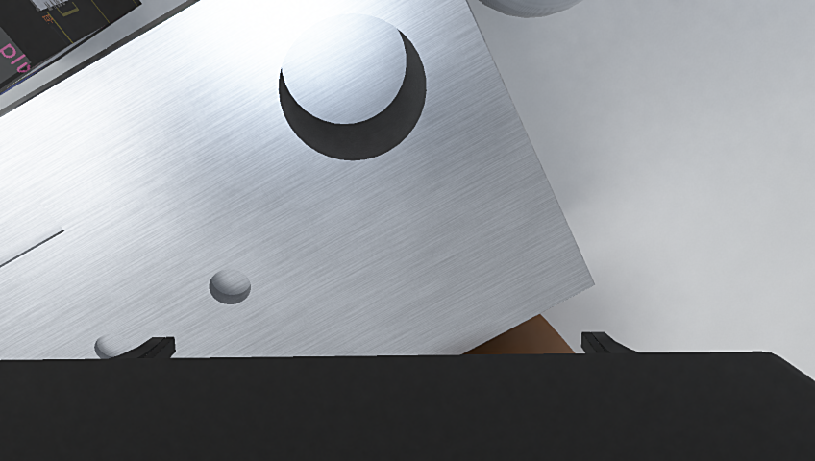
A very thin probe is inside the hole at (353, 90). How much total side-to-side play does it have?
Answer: ~0.044m.
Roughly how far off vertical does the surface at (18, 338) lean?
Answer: ~90 degrees.
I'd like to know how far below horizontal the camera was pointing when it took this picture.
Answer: ~63 degrees.
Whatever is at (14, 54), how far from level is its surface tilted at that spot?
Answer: ~0 degrees.
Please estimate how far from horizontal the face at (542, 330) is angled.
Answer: ~85 degrees.
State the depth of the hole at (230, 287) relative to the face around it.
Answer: ~0.006m.
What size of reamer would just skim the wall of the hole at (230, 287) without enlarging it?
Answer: ~0.013m.
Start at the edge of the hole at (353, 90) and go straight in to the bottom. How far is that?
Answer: ~0.041m.
